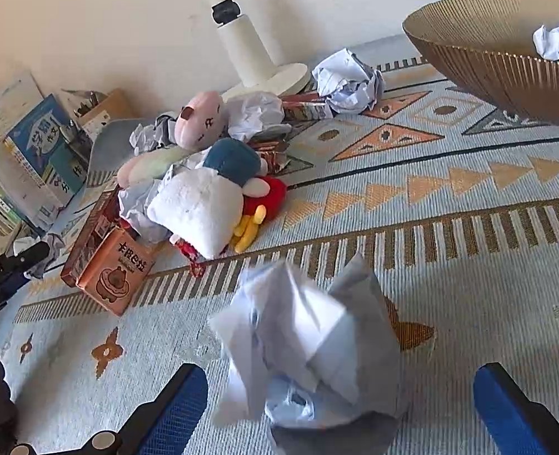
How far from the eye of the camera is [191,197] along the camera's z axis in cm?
21.1

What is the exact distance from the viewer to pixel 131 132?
22.35 inches

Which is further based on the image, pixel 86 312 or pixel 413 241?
pixel 86 312

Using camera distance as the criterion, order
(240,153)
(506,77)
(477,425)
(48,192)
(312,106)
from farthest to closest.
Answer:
1. (48,192)
2. (312,106)
3. (240,153)
4. (506,77)
5. (477,425)

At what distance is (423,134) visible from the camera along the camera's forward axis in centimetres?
23.2

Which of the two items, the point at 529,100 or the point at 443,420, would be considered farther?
the point at 529,100

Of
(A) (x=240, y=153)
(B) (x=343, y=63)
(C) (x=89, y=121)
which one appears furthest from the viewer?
(C) (x=89, y=121)

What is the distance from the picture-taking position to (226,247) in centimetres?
22.9

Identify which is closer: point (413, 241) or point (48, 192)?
point (413, 241)

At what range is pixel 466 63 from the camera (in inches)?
6.22

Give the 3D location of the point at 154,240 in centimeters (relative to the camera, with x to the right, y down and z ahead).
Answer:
(-10.7, 0.8, 27.8)

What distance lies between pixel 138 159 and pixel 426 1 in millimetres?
420

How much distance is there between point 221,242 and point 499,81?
192 millimetres

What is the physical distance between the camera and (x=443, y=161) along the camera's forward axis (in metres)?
0.202

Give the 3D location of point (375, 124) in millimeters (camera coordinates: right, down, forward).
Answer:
(77, -87, 269)

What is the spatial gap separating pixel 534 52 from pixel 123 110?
0.623 metres

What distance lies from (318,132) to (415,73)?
0.430 ft

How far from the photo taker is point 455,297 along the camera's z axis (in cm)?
13.5

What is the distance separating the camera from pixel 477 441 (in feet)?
0.291

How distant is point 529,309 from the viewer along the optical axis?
11.2 centimetres

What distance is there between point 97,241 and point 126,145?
0.318 m

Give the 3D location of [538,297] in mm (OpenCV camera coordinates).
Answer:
(110, 27, 114)

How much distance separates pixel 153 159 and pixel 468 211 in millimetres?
273
